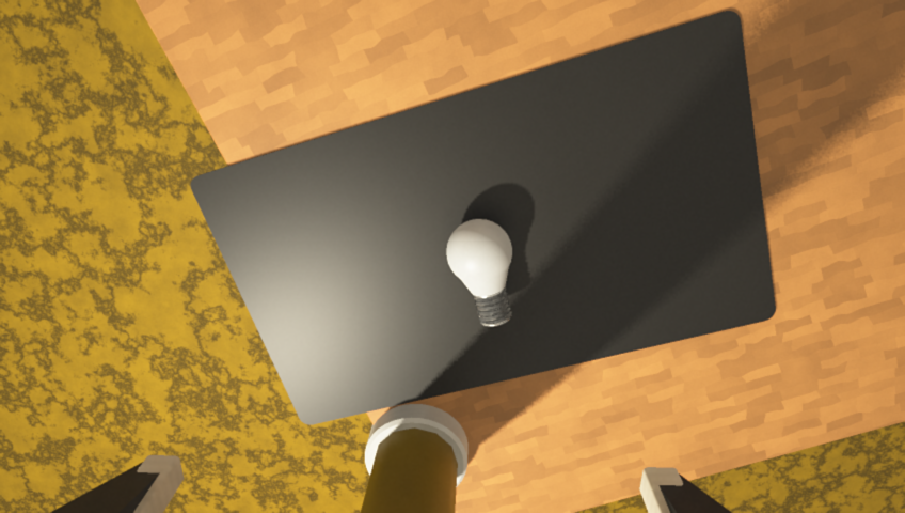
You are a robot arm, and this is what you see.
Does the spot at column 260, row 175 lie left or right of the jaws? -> left
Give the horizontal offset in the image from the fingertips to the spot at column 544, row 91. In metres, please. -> 0.067m right
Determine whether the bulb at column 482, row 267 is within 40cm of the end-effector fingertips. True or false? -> true
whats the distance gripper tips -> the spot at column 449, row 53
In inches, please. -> 12.9in
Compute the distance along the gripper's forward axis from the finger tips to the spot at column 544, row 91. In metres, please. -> 0.314m
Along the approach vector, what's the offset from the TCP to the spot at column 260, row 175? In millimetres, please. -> 319mm
